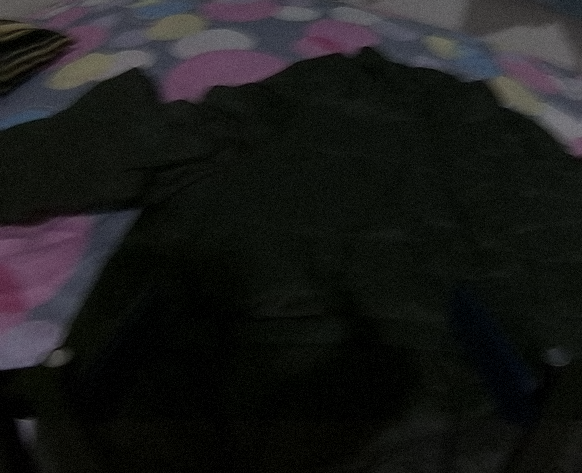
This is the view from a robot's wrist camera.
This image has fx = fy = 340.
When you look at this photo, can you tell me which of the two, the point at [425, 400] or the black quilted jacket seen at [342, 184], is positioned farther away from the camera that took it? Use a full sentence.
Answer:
From the camera's viewpoint, the farther of the point at [425, 400] and the black quilted jacket seen at [342, 184] is the black quilted jacket seen at [342, 184].
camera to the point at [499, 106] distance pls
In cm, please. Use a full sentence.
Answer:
The point at [499, 106] appears at a camera distance of 37.1 cm.
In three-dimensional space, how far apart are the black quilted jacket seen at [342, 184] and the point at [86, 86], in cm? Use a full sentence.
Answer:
The distance of the black quilted jacket seen at [342, 184] from the point at [86, 86] is about 34.7 cm.
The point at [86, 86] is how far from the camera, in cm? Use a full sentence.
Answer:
The camera is separated from the point at [86, 86] by 35.1 cm.
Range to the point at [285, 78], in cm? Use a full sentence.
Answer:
The point at [285, 78] lies at roughly 34.7 cm from the camera.
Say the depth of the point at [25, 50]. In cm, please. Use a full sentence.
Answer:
In camera coordinates, the point at [25, 50] has a depth of 33.9 cm.
